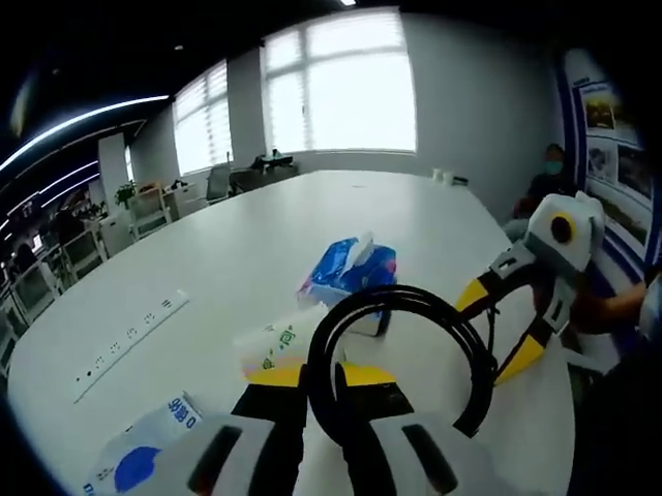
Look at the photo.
**What's the camera's distance to point (x=349, y=200)?**
754 mm

**What's the camera's distance to point (x=493, y=257)?**
367 mm

**What's the camera's distance to point (x=469, y=235)?**
468 mm

**What's the camera's distance to point (x=270, y=176)?**
2035 mm

